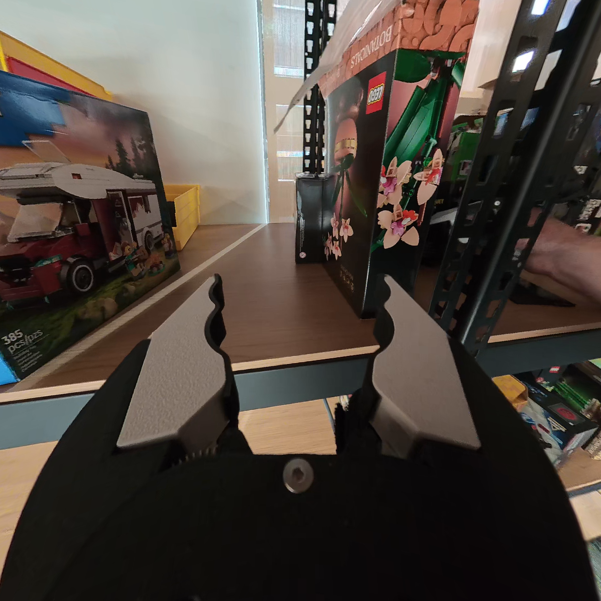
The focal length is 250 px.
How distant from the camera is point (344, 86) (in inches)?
10.28

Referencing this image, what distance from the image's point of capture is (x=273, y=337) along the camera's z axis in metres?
0.27

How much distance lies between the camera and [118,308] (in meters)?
0.31

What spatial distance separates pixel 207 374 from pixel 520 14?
255 millimetres

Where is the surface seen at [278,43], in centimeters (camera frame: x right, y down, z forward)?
(-5.2, -59.8, 58.6)

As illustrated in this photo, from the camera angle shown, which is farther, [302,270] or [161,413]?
[302,270]

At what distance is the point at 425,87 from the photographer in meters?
0.20

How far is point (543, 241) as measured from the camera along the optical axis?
1.133ft

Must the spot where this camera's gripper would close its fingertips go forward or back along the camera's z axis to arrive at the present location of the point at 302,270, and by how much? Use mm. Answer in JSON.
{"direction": "forward", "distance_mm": 285}

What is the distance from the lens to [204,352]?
0.08 meters

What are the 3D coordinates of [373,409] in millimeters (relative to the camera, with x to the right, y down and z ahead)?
(20, 31, 71)

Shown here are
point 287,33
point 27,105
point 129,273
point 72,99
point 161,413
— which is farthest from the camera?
point 287,33

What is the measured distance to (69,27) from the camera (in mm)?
526

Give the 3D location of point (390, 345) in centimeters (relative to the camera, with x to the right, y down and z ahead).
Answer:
(3.0, 1.5, 8.4)

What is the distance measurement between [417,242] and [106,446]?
0.28m

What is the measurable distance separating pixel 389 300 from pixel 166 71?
79.5 centimetres

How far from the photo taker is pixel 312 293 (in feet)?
1.19

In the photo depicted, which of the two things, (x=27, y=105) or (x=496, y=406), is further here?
(x=27, y=105)

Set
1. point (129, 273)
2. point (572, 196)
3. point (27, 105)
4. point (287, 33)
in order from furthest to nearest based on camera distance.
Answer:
point (287, 33), point (572, 196), point (129, 273), point (27, 105)

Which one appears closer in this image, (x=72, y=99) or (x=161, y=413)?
(x=161, y=413)

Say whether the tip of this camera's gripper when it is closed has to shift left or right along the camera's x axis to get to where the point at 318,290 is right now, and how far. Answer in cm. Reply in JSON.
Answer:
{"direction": "right", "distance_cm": 2.7}

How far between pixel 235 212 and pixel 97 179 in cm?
51.0

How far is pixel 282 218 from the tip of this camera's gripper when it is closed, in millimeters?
670

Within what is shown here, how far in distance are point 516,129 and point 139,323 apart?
38.3 centimetres

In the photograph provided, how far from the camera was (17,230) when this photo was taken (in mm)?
199

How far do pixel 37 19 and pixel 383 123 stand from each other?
2.617ft

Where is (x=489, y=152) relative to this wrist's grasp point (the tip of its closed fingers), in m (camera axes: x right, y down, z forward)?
(0.136, -0.091, 0.030)
